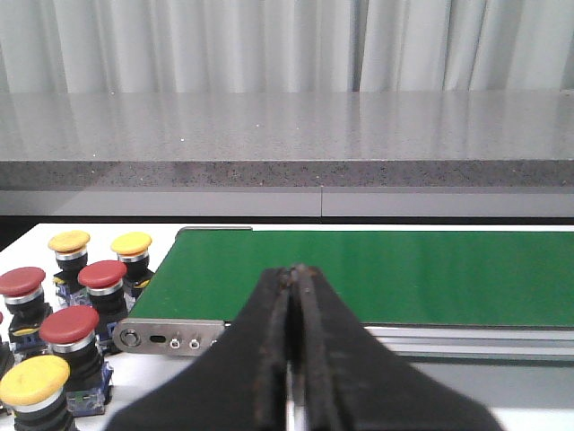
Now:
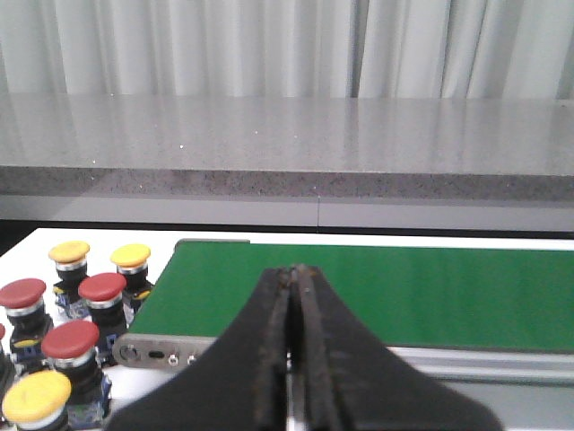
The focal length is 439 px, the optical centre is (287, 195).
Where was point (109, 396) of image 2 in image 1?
[110, 382]
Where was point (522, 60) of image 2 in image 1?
[525, 51]
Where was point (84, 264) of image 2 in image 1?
[84, 254]
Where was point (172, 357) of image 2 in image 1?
[174, 341]
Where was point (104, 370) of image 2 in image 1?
[105, 358]
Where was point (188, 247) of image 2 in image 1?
[190, 235]
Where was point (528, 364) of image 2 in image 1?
[540, 342]
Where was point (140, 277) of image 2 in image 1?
[141, 266]
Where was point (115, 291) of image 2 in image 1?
[115, 277]
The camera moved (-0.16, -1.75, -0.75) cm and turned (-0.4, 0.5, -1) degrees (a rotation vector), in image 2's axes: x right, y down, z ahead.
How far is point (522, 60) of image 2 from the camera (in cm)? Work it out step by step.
Same point in image 1: (525, 51)
Lens distortion: small
With the camera's turn undone = (525, 51) rotated by (0.4, -0.5, 1) degrees = (523, 52)
Shift in y = 52 - 60 = -8 px, too small to triangulate
Depth ~ 109.2 cm
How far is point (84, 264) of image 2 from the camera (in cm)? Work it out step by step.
Same point in image 1: (84, 254)
Lens distortion: small
With the camera's turn undone = (84, 254) rotated by (0.4, -0.5, 1) degrees = (79, 248)
Shift in y = 248 - 264 = -16 px
Pixels from centre = 248 - 195 = 53 px
Depth = (focal length * move down - pixels from centre * move ahead) / shift = (439 * (-1.75) - 53 * (-0.75)) / (-16) = (-768.25 - (-39.75)) / (-16) = -728.5 / (-16) = 45.5 cm
